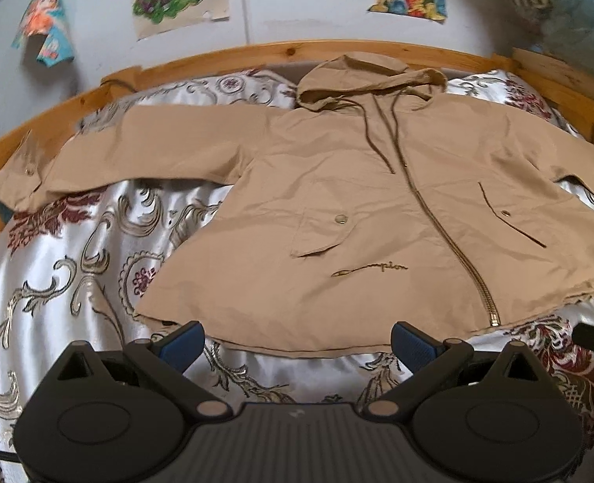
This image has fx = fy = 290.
- Is the surface at (x=244, y=382) nearer to the camera than the surface at (x=249, y=186), or the other way round?
- The surface at (x=244, y=382)
- From where the camera is, is the surface at (x=487, y=147) the more distant one compared to the surface at (x=147, y=232)?
- Yes
- At what distance from the camera does the surface at (x=456, y=262) appear (m)?
- 0.266 m
- In this picture, how far from the camera is the surface at (x=375, y=284) (m)?
- 0.255 m
- Estimate depth: the surface at (x=377, y=294). Measure in m.
- 0.247 m
